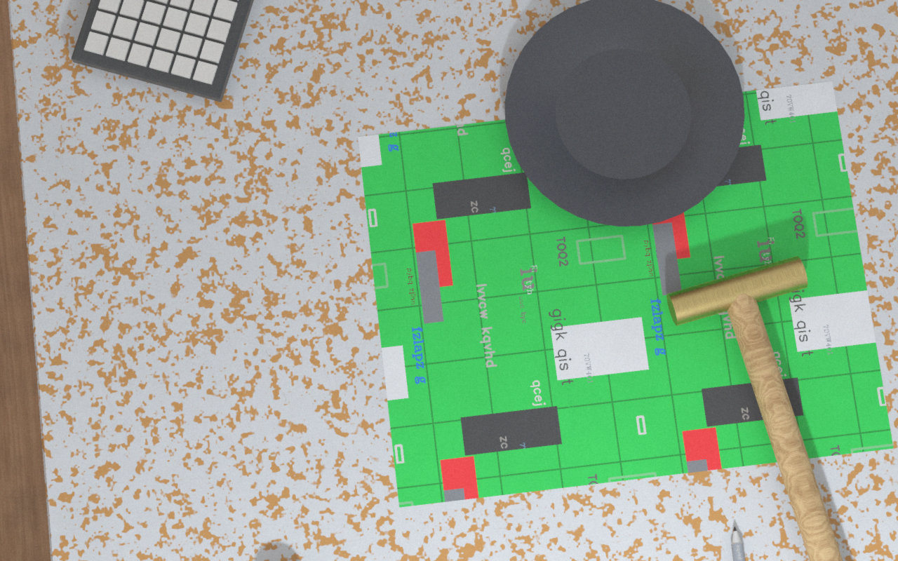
<question>Please give distance of the hammer @ (767, 382) from the surface at (202, 80). Measure in m.</question>
<answer>~0.52 m</answer>
<question>does the surface at (737, 108) sit further than 3 m away from the lens
Return a boolean.</question>
<answer>false</answer>
<question>How far back from the lens is the hammer @ (767, 382)? Measure in m.</question>
<answer>~1.37 m</answer>
<question>Can you measure the plate @ (624, 111) to the surface at (378, 423)? Measure in m.</question>
<answer>~0.33 m</answer>
<question>What's the as-the-crow-flies distance from the surface at (655, 221) to the surface at (93, 17)? Measure in m.</question>
<answer>~0.50 m</answer>
<question>Where along the depth axis is the plate @ (624, 111), counting from the camera? Measure in m.</question>
<answer>~1.43 m</answer>
